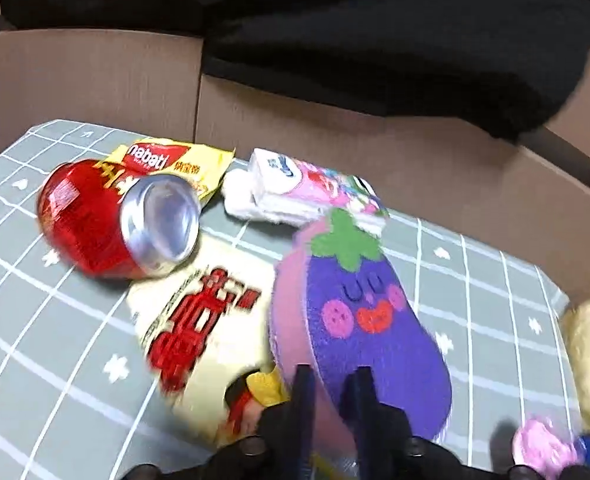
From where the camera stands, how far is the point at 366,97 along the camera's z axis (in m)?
0.272

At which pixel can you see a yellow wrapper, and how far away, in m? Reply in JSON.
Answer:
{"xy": [171, 163], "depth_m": 0.274}

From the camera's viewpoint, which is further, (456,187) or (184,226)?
(456,187)

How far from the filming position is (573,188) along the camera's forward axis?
0.865 ft

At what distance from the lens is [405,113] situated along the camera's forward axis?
27.6 centimetres

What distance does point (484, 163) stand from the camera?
0.285 meters

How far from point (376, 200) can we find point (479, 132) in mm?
110

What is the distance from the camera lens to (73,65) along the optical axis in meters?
0.332

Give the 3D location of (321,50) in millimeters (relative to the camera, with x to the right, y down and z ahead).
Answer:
(17, -146, 250)

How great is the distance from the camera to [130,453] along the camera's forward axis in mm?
140

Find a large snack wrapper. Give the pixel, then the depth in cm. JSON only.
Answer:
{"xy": [201, 331], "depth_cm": 17.6}

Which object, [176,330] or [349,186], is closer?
[176,330]

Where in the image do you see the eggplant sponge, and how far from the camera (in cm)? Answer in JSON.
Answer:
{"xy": [365, 319], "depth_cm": 14.6}

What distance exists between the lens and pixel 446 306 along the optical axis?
0.258 metres

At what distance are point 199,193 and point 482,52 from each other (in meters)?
0.224

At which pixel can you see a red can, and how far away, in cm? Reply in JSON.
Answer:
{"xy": [113, 219], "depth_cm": 18.3}

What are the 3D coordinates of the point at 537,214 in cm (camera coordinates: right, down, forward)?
(23.2, -3.1, 29.3)

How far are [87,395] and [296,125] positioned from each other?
27.0cm

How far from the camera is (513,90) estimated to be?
204mm

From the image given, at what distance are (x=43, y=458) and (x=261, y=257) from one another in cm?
19.2

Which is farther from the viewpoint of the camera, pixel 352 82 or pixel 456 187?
pixel 456 187

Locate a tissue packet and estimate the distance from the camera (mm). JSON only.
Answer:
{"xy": [295, 193], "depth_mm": 246}
